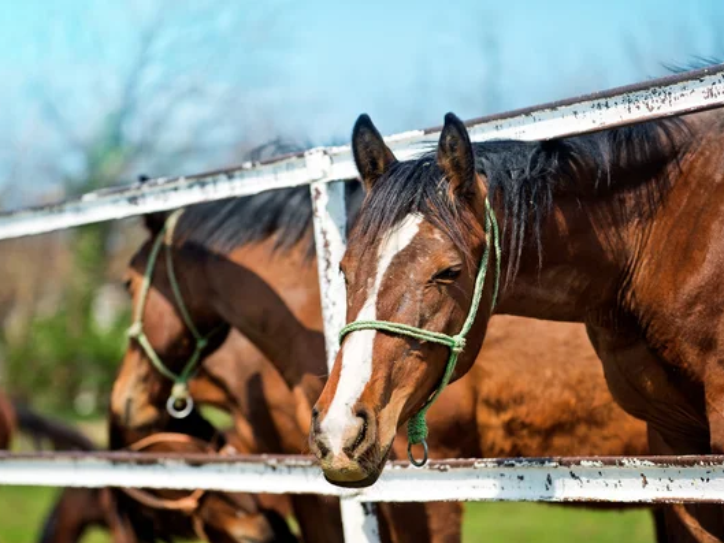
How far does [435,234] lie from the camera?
235cm

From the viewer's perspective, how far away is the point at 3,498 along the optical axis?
12321 millimetres

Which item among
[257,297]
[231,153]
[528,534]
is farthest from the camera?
[231,153]

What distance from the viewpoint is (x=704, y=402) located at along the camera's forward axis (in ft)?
8.57

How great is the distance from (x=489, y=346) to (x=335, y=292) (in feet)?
3.31

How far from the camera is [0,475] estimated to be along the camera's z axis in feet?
12.3

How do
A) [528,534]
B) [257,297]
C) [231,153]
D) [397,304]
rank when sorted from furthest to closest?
[231,153], [528,534], [257,297], [397,304]

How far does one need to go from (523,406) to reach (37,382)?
1806cm

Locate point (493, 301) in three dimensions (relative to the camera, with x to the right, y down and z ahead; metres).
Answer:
(0.33, 0.08, 2.49)

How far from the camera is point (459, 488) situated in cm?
272

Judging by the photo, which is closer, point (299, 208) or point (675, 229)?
point (675, 229)

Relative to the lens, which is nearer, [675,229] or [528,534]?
[675,229]

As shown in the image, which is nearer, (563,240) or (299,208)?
(563,240)

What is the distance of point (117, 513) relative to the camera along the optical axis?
220 inches

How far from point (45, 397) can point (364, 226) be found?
18.9m

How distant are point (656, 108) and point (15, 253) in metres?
27.7

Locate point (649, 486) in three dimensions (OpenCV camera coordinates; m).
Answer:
(0.71, 0.53, 2.41)

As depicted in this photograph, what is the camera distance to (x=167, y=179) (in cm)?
341

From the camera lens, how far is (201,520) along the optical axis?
485 cm

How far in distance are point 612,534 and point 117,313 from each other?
15681mm

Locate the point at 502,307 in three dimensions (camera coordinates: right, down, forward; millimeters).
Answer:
(381, 96, 2645)

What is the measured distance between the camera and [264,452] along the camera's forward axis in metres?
4.52

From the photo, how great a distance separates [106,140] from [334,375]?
2475 centimetres
